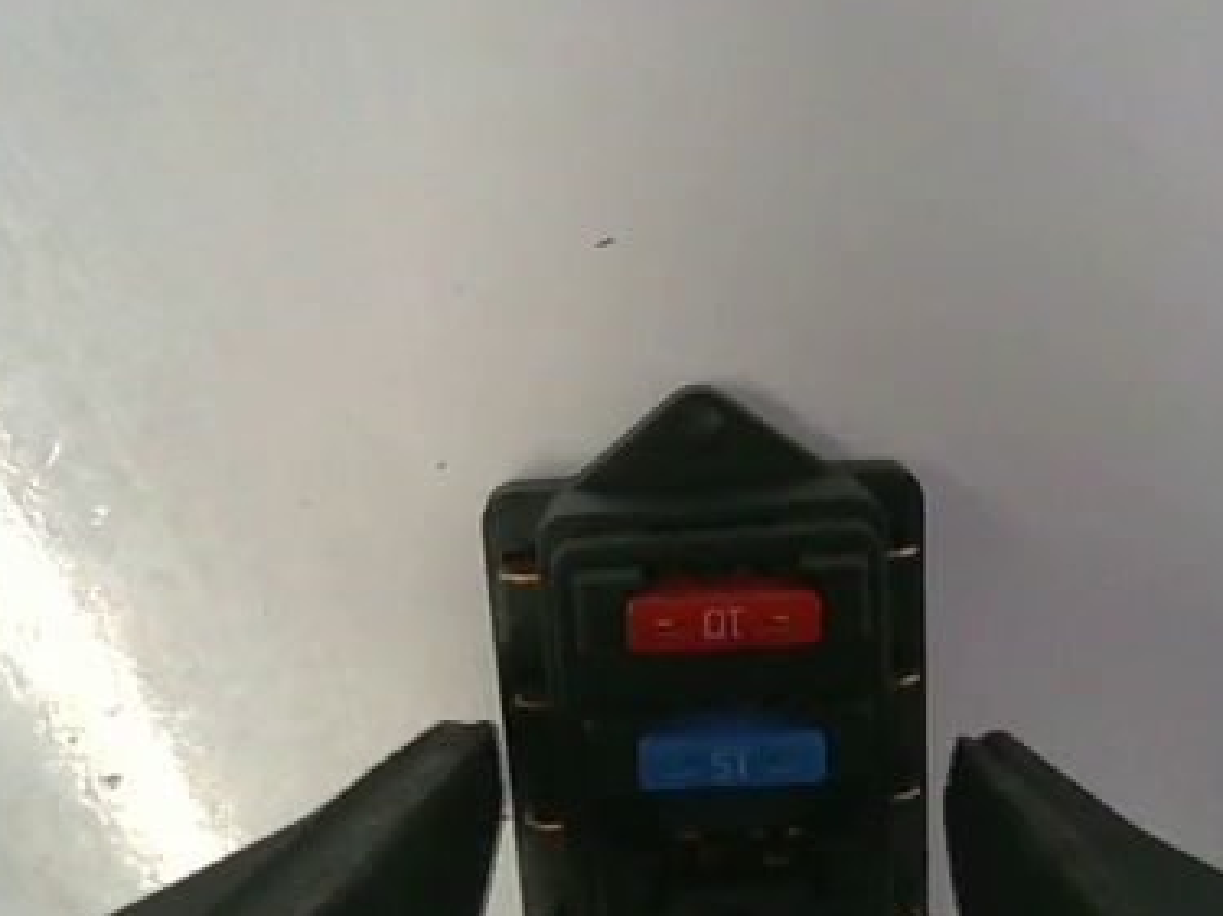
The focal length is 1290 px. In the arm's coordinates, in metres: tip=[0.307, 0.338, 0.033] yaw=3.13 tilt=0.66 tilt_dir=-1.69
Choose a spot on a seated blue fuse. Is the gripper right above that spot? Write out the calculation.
Seated blue fuse: pixel (741, 751)
Where the gripper would land: (697, 753)
Error right in the image ≈ 0.004 m
Error up in the image ≈ 0.006 m
Image right, in the arm's axes = (cos(yaw), sin(yaw)) = (cos(3.13), sin(3.13)) = (-1.000, 0.012)
Image up, in the arm's axes = (-sin(yaw), cos(yaw)) = (-0.012, -1.000)
Move = error right × image right + error up × image up = 0.004 × (-1.000, 0.012) + 0.006 × (-0.012, -1.000) = (-0.004, -0.006) m
New position = tip + move = (0.307, 0.338) + (-0.004, -0.006) = (0.303, 0.332) m
Length of the move = √((-0.004)² + (-0.006)²) = 0.007 m
Lined up (within 0.02 m)? 0.007 < 0.02, so yes
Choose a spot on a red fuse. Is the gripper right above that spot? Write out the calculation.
Red fuse: pixel (741, 614)
Where the gripper would land: (697, 753)
Error right in the image ≈ 0.004 m
Error up in the image ≈ 0.020 m
Image right, in the arm's axes = (cos(yaw), sin(yaw)) = (cos(3.13), sin(3.13)) = (-1.000, 0.012)
Image up, in the arm's axes = (-sin(yaw), cos(yaw)) = (-0.012, -1.000)
Move = error right × image right + error up × image up = 0.004 × (-1.000, 0.012) + 0.020 × (-0.012, -1.000) = (-0.004, -0.020) m
New position = tip + move = (0.307, 0.338) + (-0.004, -0.020) = (0.303, 0.318) m
Length of the move = √((-0.004)² + (-0.020)²) = 0.02040 m
Lined up (within 0.02 m)? 0.02040 ≥ 0.02, so no
